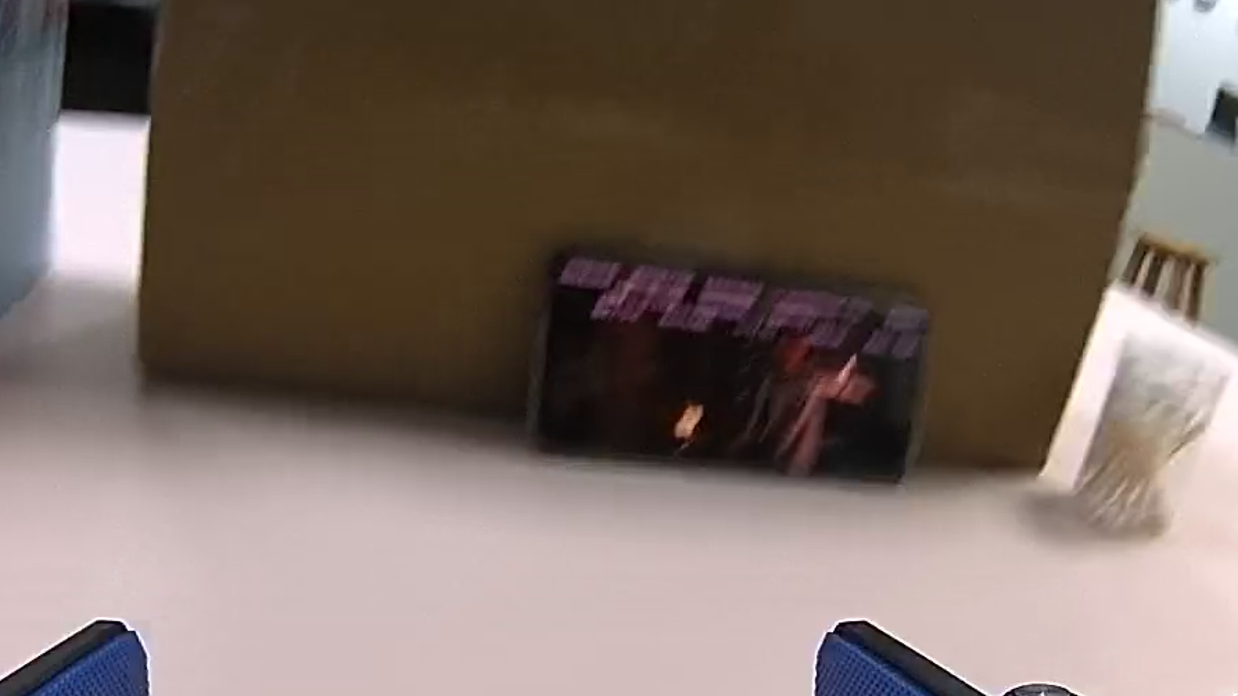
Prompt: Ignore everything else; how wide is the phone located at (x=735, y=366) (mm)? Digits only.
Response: 73

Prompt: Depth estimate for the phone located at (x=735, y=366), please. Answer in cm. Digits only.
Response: 38.2

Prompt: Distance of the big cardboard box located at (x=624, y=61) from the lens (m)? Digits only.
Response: 0.359

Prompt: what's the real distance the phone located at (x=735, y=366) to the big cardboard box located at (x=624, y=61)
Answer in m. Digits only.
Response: 0.120

